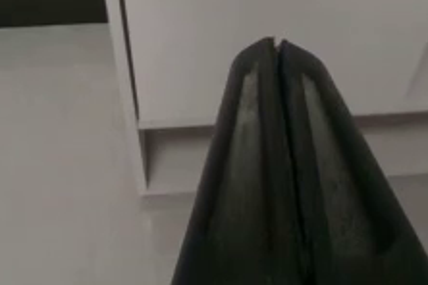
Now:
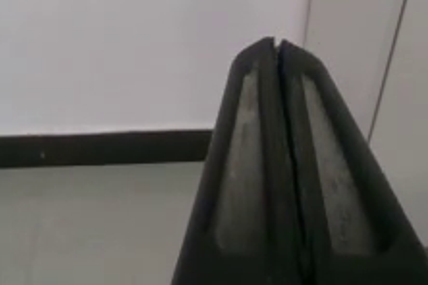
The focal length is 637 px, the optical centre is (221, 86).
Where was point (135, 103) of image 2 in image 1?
out of view
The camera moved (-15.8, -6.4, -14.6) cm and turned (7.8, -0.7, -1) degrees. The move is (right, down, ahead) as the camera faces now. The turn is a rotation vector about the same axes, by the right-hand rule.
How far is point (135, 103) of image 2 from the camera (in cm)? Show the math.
Same point in image 1: out of view, so can't triangulate
Estimated depth ≈ 67.2 cm
